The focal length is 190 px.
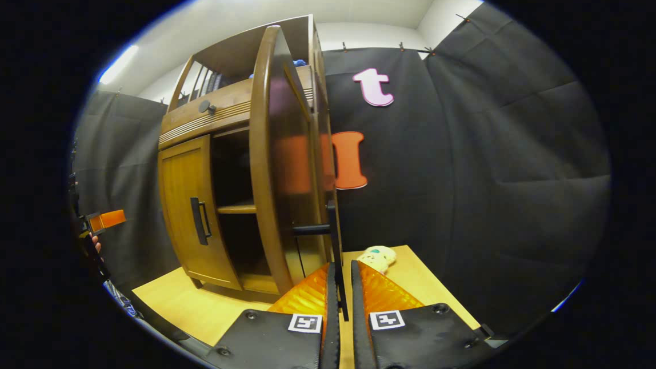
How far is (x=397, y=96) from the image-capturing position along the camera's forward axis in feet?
2.70

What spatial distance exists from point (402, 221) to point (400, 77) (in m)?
0.92

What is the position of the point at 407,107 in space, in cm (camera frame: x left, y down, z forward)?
(-41.2, -46.2, 81.9)

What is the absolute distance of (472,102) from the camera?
23.43 inches

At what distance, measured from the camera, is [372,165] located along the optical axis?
869 millimetres

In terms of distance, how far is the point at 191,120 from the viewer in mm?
397

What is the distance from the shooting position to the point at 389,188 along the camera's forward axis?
866 millimetres

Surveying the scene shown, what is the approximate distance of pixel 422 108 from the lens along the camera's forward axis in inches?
31.67

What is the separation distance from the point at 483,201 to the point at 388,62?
1.01 metres

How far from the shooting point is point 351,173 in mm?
885

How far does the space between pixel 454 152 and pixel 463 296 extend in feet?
3.04

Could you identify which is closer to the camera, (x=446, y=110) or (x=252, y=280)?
(x=252, y=280)

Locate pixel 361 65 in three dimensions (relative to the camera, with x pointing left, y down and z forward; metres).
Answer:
(-0.184, -0.783, 0.838)

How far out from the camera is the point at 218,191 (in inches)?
17.50

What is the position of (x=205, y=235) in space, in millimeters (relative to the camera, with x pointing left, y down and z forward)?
(329, 151, 390)

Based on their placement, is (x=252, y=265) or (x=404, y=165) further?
(x=404, y=165)

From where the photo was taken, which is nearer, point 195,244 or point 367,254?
point 195,244

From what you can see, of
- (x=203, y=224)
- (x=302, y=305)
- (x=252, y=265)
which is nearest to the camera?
(x=302, y=305)

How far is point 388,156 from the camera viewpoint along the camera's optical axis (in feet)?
2.80

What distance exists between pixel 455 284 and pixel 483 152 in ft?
2.65

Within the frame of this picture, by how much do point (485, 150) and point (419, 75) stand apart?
62.1cm

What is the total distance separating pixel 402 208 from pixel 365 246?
0.987ft

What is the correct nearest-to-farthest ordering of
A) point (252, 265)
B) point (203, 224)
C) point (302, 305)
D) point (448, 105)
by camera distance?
point (302, 305)
point (203, 224)
point (252, 265)
point (448, 105)
